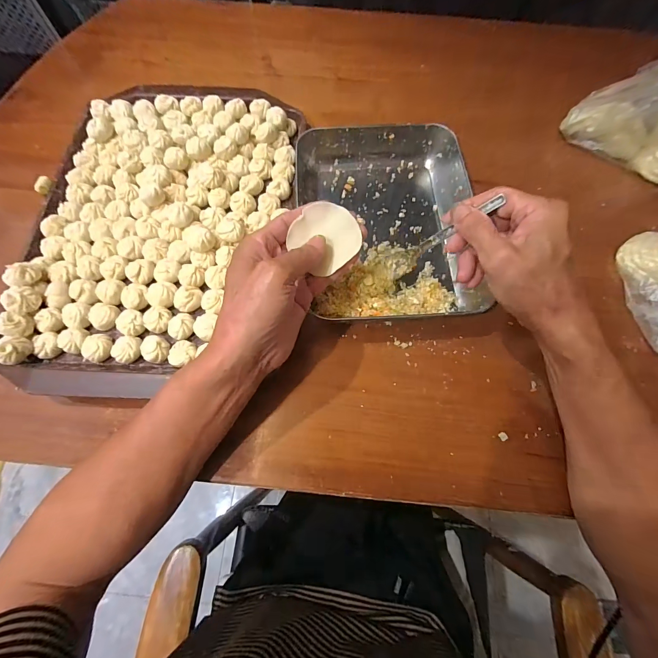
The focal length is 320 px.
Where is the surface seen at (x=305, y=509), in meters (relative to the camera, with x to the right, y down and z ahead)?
(-0.034, 0.269, 0.484)

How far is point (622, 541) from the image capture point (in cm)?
25.4

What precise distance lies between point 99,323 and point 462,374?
38.3cm

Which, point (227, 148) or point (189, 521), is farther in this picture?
point (189, 521)

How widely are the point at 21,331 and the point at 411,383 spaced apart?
1.290 ft

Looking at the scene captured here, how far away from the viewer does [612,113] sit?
15.89 inches

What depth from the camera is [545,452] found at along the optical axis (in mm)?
315

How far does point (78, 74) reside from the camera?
485 mm

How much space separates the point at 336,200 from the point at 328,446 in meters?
0.295

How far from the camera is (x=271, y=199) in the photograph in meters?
0.385

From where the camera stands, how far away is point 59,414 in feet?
1.051

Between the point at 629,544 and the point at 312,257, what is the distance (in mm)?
333

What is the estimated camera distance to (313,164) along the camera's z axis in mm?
422

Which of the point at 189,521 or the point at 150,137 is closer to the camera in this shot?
the point at 150,137

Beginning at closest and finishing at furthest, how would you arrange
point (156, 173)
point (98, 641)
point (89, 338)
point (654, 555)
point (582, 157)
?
point (654, 555) → point (89, 338) → point (156, 173) → point (582, 157) → point (98, 641)

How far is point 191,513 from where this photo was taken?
3.368 feet

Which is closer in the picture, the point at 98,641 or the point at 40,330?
the point at 40,330

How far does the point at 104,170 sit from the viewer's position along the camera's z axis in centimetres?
41.0

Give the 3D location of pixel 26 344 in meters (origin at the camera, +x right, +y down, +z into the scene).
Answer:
(-0.297, 0.016, 0.319)

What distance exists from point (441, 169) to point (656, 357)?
0.321 meters

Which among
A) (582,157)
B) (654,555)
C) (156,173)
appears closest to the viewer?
(654,555)

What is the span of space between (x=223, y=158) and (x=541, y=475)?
50.0 centimetres

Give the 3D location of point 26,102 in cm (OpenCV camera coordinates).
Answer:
(-43.5, -32.5, 46.7)
